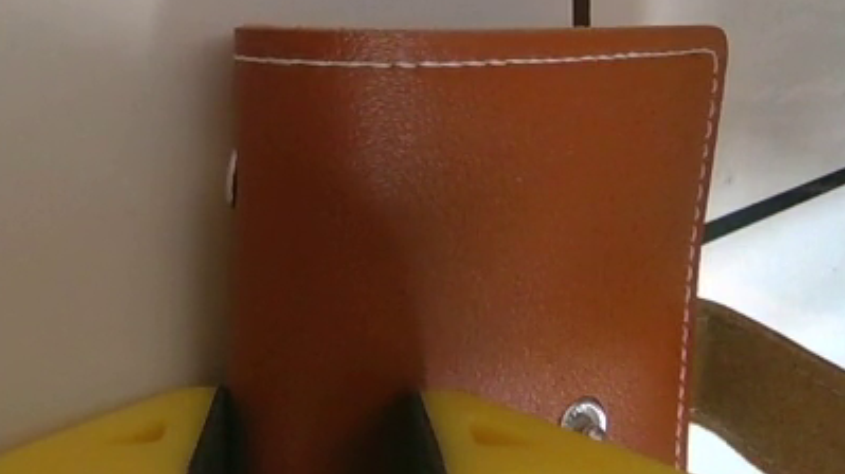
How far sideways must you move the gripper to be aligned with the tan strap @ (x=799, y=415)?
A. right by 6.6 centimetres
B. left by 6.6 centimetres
A
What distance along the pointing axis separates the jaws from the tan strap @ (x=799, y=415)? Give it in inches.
0.6 inches
